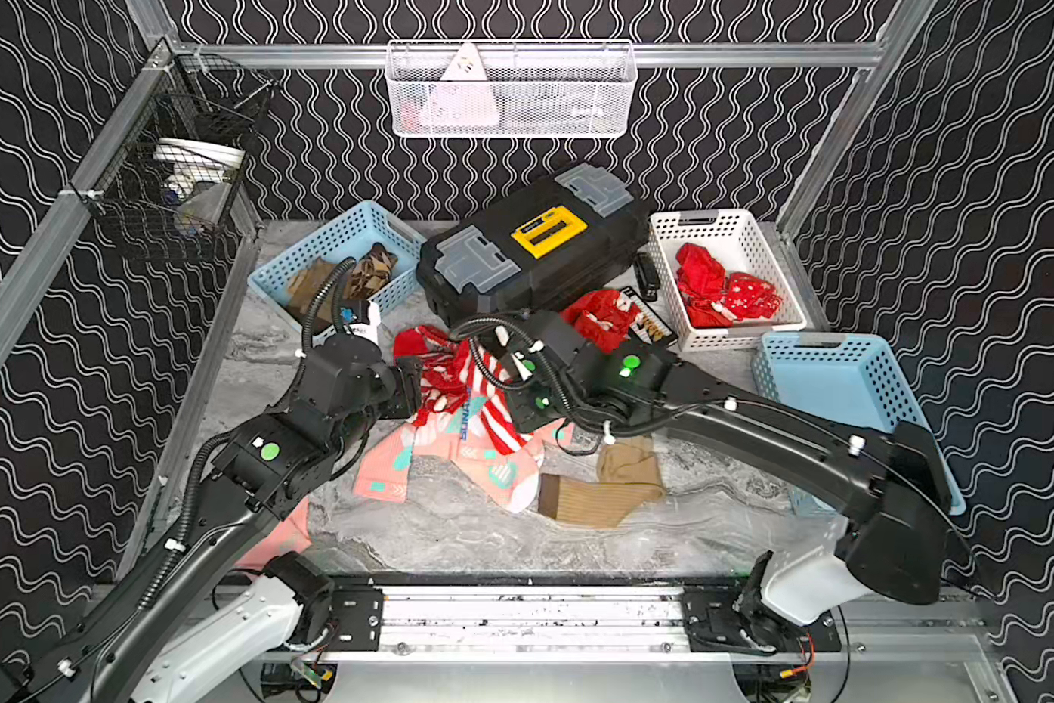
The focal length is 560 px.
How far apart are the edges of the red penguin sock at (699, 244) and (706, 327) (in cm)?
15.6
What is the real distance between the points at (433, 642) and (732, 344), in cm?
68.1
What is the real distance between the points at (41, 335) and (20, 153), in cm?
21.7
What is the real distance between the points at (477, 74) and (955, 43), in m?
0.70
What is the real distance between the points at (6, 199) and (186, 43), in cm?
43.2
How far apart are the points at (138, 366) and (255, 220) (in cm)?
45.1
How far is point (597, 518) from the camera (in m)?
0.84
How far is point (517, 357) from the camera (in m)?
0.58
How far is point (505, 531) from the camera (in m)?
0.84
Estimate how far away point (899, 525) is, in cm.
40.2
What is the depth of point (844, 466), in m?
0.45
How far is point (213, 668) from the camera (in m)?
0.53
